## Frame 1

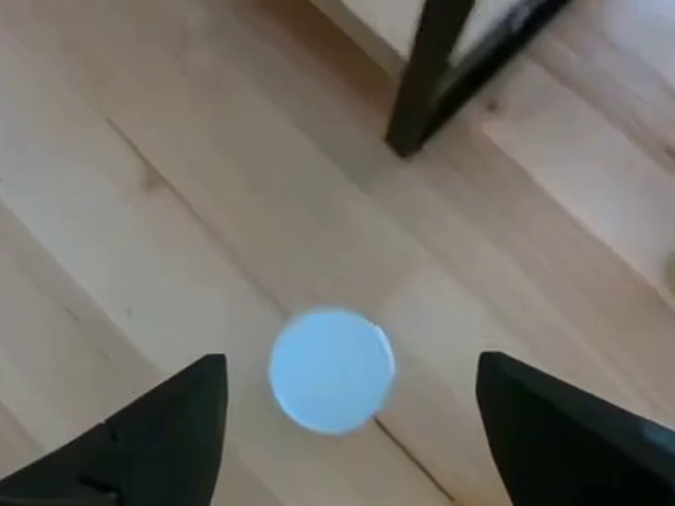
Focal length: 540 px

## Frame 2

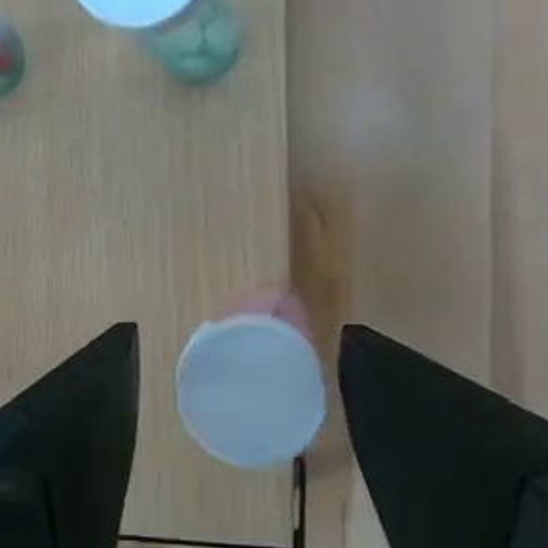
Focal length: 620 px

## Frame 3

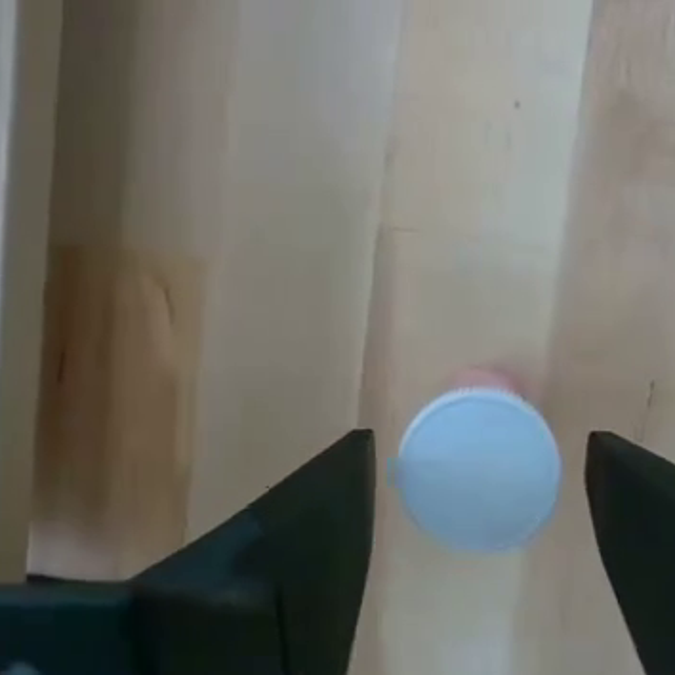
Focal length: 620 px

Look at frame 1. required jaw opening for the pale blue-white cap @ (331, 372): 1.1 inches
